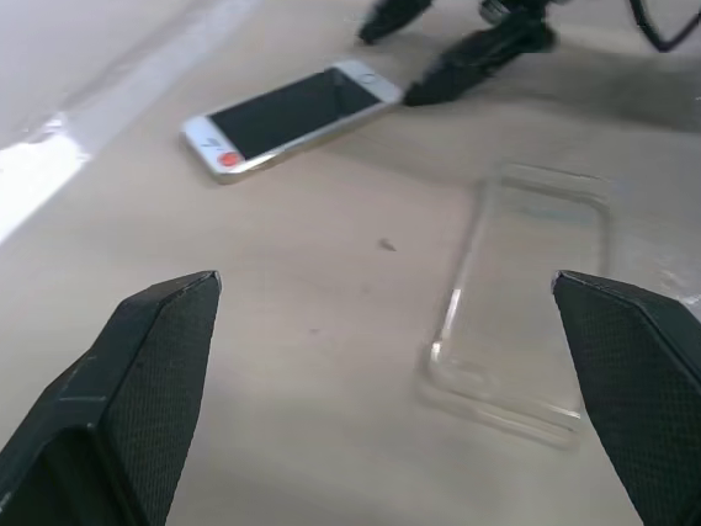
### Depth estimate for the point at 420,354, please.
The range from the camera to the point at 420,354 is 17.8cm.

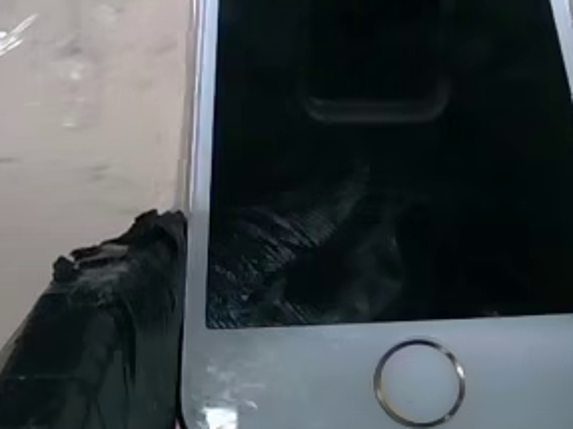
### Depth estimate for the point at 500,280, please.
The range from the camera to the point at 500,280 is 9.5cm.

